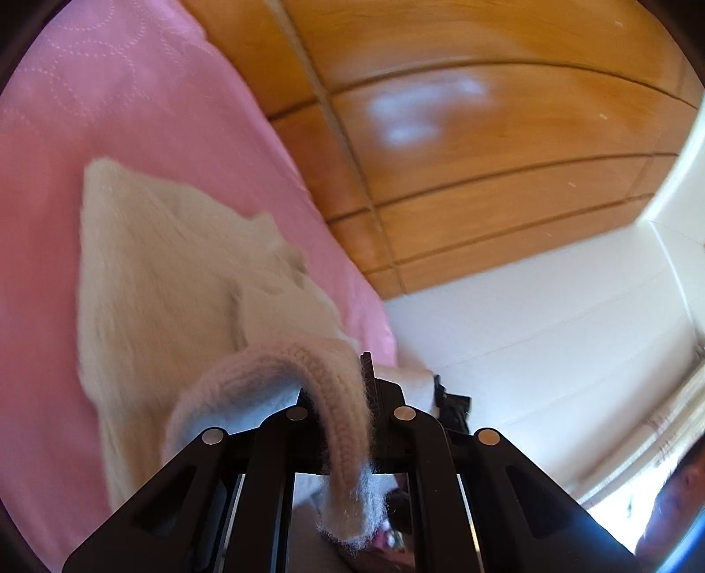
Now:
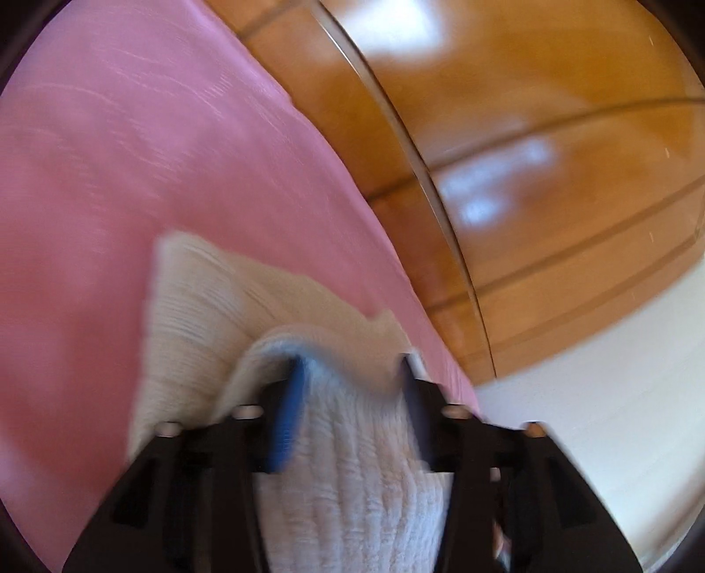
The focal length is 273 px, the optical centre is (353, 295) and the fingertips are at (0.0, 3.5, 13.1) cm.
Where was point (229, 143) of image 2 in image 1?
[137, 87]
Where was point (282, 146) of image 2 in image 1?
[185, 82]
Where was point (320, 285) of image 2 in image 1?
[203, 190]
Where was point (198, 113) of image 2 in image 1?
[114, 66]
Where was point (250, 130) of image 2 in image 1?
[157, 72]
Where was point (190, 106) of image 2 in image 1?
[108, 61]
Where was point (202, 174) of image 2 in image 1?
[114, 115]
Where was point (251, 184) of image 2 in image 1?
[152, 117]
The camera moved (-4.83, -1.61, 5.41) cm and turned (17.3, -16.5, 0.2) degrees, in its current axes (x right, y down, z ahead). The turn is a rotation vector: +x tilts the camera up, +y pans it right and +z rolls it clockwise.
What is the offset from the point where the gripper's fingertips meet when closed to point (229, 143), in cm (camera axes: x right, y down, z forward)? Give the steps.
Same point in image 1: (137, 87)
Lens distortion: too large to triangulate
Estimated depth ≈ 17.2 cm
Right of the camera ≈ -9.6 cm
Down from the camera ≈ -11.8 cm
Offset = (right, down, depth) - fingertips = (-9.6, -11.8, 17.2) - (0.0, 3.5, 13.1) = (-9.6, -15.3, 4.1) cm
Between the fingers? no
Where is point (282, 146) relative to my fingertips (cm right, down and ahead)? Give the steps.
Same point in image 1: (185, 82)
Lens distortion: too large to triangulate
Estimated depth ≈ 24.7 cm
Right of the camera ≈ -7.4 cm
Down from the camera ≈ -15.5 cm
Offset = (right, down, depth) - fingertips = (-7.4, -15.5, 24.7) - (0.0, 3.5, 13.1) = (-7.4, -19.0, 11.6) cm
Between the fingers? no
